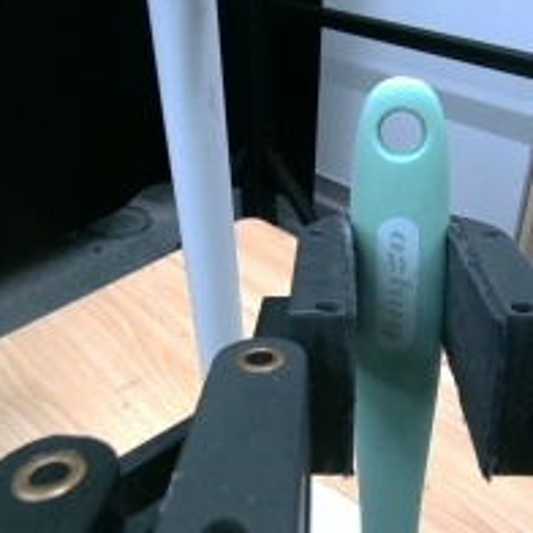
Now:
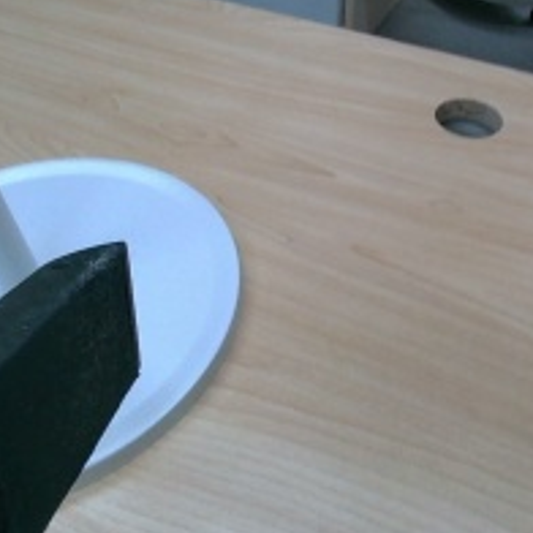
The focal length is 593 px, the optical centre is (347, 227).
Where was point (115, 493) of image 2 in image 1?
out of view
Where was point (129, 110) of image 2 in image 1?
hidden
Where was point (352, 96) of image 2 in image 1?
hidden
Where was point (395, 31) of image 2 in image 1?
out of view
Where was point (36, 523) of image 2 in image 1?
on the gripper
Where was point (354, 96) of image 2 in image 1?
out of view
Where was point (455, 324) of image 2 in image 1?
out of view
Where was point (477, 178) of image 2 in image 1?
out of view
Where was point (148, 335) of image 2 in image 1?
out of view
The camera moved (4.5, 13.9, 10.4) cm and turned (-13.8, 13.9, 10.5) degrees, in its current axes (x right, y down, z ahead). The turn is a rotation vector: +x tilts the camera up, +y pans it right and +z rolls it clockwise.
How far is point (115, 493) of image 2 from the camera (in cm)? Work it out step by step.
In image 1: out of view, so can't triangulate
Estimated depth ~ 23.6 cm
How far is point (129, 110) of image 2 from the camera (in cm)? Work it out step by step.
In image 1: hidden, so can't triangulate
Estimated depth ~ 42.4 cm
